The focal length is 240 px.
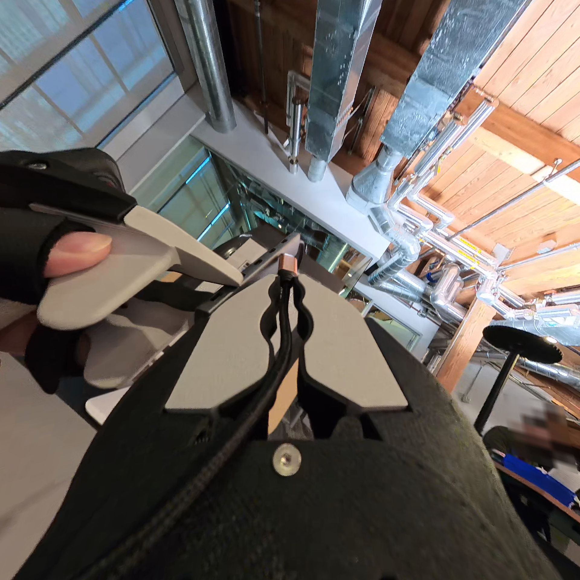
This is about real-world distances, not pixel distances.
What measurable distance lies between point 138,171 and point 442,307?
13.354 feet

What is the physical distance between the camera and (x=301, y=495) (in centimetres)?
4.5

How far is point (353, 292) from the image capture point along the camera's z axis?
4989 millimetres

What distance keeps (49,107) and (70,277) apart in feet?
11.218

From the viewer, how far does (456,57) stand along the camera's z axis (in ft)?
4.533

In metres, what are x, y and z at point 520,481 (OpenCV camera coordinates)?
(1.493, 1.241, 1.573)

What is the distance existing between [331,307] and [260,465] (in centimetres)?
6.3

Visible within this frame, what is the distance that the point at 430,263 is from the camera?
379.7cm

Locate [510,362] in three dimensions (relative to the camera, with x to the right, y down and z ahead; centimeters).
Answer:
(145.7, 47.9, 160.4)

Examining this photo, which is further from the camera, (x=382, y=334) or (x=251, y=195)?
(x=251, y=195)

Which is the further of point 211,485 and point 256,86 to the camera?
point 256,86

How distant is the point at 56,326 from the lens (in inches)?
3.11

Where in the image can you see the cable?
(284,317)

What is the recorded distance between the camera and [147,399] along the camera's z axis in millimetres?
66

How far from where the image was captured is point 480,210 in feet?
9.120

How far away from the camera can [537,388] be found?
4.177 meters

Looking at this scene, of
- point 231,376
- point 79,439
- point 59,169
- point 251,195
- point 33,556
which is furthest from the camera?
point 251,195

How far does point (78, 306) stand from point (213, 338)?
0.047 metres
